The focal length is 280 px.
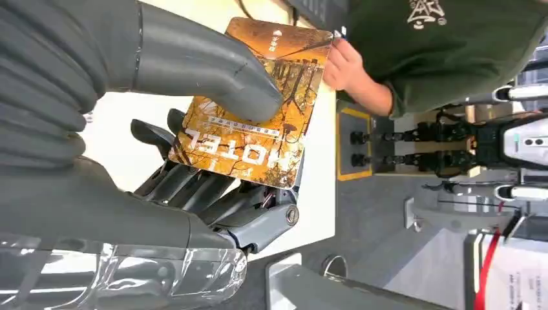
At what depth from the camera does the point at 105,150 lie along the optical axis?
10.25 inches

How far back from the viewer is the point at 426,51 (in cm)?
60.4

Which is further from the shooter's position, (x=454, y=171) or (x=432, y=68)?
(x=454, y=171)

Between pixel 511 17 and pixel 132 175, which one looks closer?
pixel 132 175

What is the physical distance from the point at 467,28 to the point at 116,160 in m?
0.67

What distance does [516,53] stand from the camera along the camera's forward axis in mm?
544

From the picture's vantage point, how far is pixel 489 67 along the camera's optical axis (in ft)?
1.85

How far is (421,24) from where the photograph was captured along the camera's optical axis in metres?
0.59

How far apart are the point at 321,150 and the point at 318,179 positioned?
58 mm

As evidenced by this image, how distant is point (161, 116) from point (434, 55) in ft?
1.89

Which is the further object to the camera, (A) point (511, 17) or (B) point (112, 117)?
(A) point (511, 17)

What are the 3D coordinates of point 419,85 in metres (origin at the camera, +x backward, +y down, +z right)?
(-0.602, -0.155, 0.314)

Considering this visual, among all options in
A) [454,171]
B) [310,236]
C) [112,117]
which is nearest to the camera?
[112,117]

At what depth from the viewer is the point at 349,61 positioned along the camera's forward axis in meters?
0.52

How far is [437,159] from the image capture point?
173.3 cm

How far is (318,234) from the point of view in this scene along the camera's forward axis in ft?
1.71

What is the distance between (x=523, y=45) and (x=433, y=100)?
0.18 meters

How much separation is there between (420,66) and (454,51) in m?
0.07

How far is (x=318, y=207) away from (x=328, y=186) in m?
0.05

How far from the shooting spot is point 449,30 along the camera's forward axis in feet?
1.88

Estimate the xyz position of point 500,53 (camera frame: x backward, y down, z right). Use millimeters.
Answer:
(-551, -207, 450)

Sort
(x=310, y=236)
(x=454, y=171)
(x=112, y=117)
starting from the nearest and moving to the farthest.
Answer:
1. (x=112, y=117)
2. (x=310, y=236)
3. (x=454, y=171)

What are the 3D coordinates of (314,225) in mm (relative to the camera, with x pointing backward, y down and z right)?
(-510, 125, 73)
